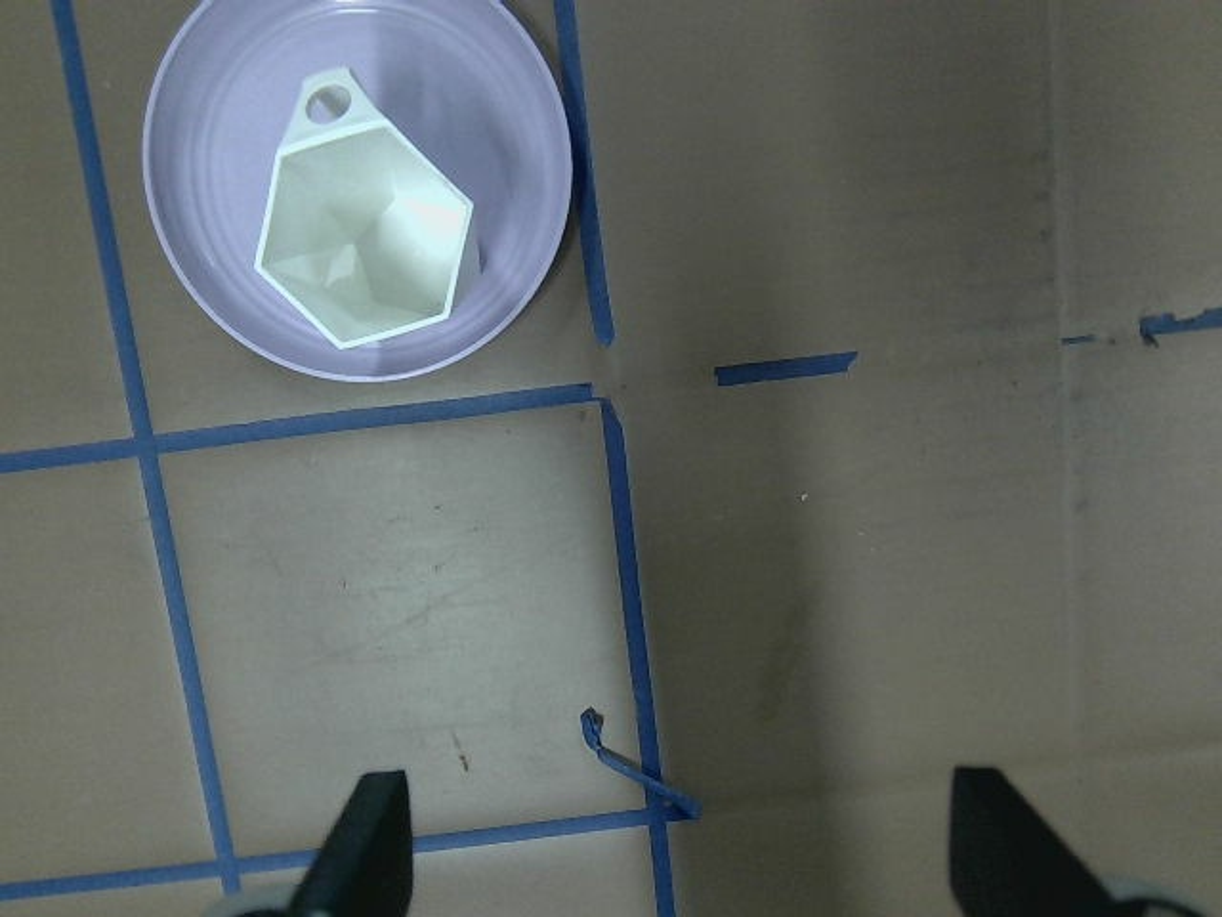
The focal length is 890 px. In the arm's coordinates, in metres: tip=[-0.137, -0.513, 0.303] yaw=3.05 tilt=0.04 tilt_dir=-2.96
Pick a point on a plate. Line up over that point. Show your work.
Plate: at (451, 67)
Where the gripper would land: (624, 516)
Offset right in the image ≈ -0.077 m
Offset up in the image ≈ 0.214 m
Image right, in the arm's axes = (cos(yaw), sin(yaw)) = (cos(3.05), sin(3.05)) = (-0.996, 0.091)
Image up, in the arm's axes = (-sin(yaw), cos(yaw)) = (-0.091, -0.996)
Move = offset right × image right + offset up × image up = -0.077 × (-0.996, 0.091) + 0.214 × (-0.091, -0.996) = (0.057, -0.220) m
Target = tip + move = (-0.137, -0.513) + (0.057, -0.220) = (-0.080, -0.733) m
Length of the move = √(0.057² + (-0.220)²) = 0.227 m
Lined up already (within 0.02 m)? 0.227 ≥ 0.02, so no
